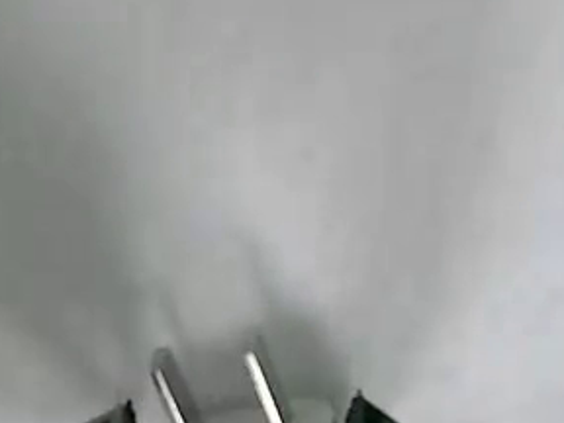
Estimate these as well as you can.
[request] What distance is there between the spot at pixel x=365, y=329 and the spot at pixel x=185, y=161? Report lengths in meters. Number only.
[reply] 0.036
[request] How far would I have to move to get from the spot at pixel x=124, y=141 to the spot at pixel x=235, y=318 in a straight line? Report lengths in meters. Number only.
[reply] 0.031
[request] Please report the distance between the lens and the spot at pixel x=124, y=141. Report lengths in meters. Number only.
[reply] 0.113
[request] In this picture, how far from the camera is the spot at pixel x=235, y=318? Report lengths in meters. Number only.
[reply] 0.126
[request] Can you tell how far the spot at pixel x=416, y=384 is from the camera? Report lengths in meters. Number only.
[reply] 0.133
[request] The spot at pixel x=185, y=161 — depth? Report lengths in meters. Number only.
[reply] 0.115
